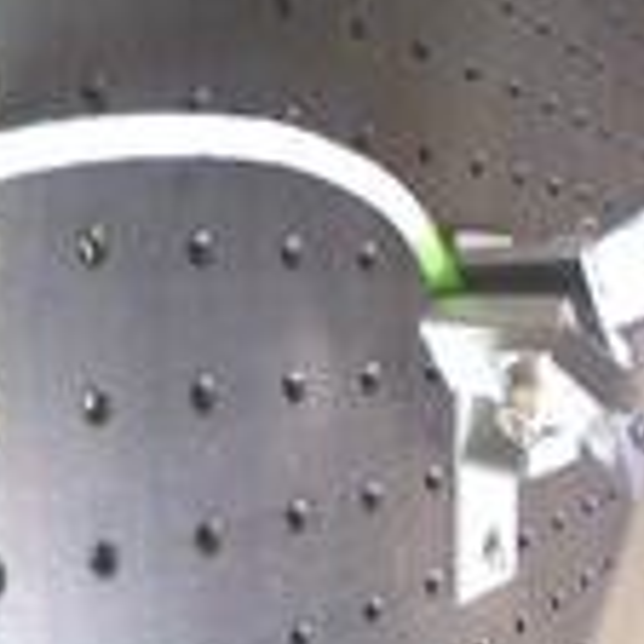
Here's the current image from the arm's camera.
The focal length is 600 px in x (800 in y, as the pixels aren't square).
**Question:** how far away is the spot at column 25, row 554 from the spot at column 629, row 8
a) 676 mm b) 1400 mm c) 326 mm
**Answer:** c

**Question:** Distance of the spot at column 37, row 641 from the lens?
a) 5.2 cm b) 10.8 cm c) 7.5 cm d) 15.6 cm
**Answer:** b

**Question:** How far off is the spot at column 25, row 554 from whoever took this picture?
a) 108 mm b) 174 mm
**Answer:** a

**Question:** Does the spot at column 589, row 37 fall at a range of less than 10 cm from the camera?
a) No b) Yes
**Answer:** a

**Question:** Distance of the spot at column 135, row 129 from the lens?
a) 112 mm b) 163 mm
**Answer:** a

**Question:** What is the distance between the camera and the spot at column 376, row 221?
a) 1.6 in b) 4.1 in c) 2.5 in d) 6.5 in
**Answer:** d

